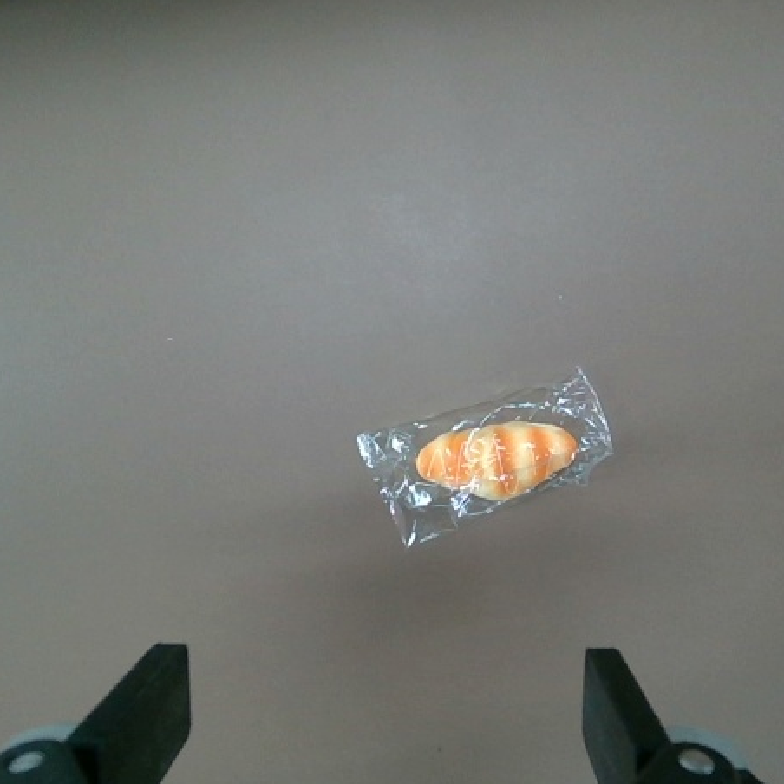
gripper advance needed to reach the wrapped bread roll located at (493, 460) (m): 0.371
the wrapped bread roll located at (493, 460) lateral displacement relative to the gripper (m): 0.064 to the right
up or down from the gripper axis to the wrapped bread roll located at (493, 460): down
